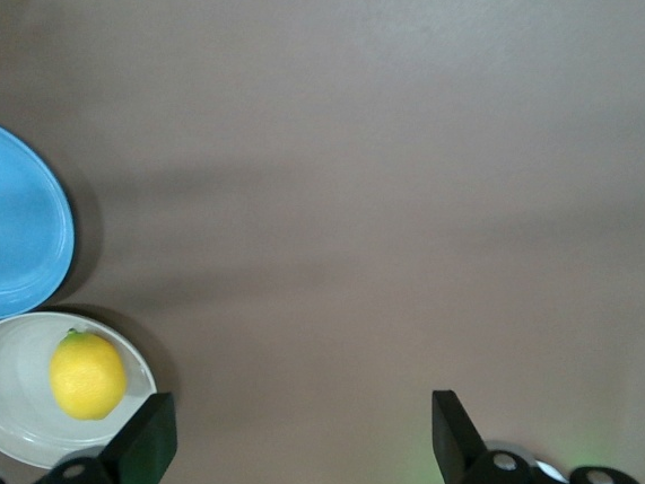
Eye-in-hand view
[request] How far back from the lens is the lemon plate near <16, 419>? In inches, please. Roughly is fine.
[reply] 19
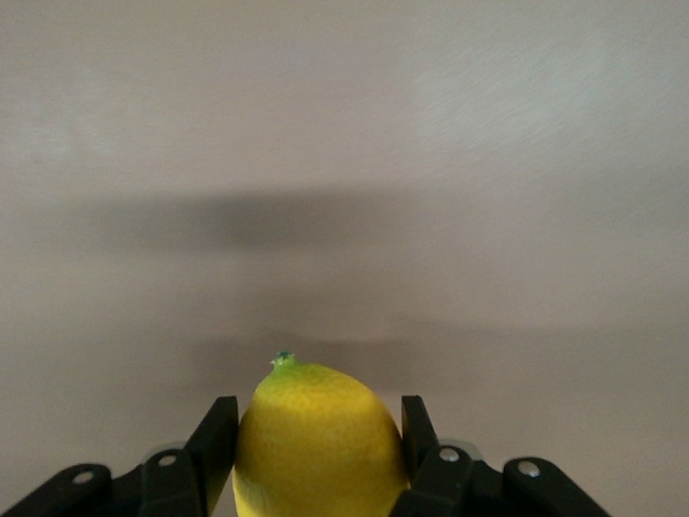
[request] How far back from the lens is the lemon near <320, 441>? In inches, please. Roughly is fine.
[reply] 5
